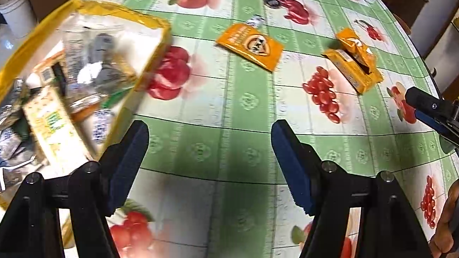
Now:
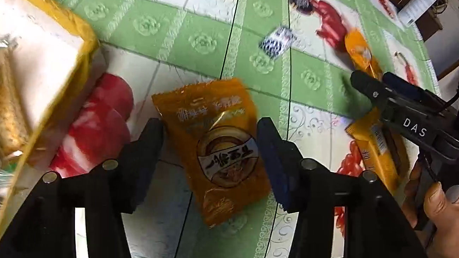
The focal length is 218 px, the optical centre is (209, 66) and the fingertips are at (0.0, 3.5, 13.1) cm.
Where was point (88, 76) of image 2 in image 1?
[166, 46]
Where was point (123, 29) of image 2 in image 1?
[175, 27]
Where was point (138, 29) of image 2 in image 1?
[183, 27]
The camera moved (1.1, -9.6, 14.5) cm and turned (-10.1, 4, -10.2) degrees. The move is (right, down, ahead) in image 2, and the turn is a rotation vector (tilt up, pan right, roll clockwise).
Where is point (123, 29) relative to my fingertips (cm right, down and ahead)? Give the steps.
Match in image 1: (175, 27)
Lens distortion: small
Corrected for the turn = (175, 27) rotated by (10.1, -4, 10.2) degrees = (169, -22)
Parallax in y = -22 - 29 = -51 px
Pixels from centre = -22 - 66 = -88 px
Depth = (focal length * move down - pixels from centre * move ahead) / parallax = (218 * (-9.6) - (-88) * 14.5) / (-51) = (-2092.8 - (-1276)) / (-51) = -816.8 / (-51) = 16.0 cm
Right of the camera: about -6.7 cm
Down from the camera: about -2.9 cm
Offset = (right, down, depth) - fingertips = (-6.7, -2.9, 16.0) - (0.0, 3.5, 13.1) = (-6.7, -6.4, 2.9) cm
Would closing now pinch that exact spot? no
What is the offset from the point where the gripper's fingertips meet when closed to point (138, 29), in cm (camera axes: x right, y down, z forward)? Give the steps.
Match in image 1: (183, 27)
Lens distortion: small
Corrected for the turn = (183, 27) rotated by (10.1, -4, 10.2) degrees = (177, -21)
Parallax in y = -21 - 29 = -50 px
Pixels from centre = -21 - 66 = -87 px
Depth = (focal length * move down - pixels from centre * move ahead) / parallax = (218 * (-9.6) - (-87) * 14.5) / (-50) = (-2092.8 - (-1261.5)) / (-50) = -831.3 / (-50) = 16.6 cm
Right of the camera: about -5.7 cm
Down from the camera: about -3.0 cm
Offset = (right, down, depth) - fingertips = (-5.7, -3.0, 16.6) - (0.0, 3.5, 13.1) = (-5.7, -6.5, 3.5) cm
Would closing now pinch that exact spot? no
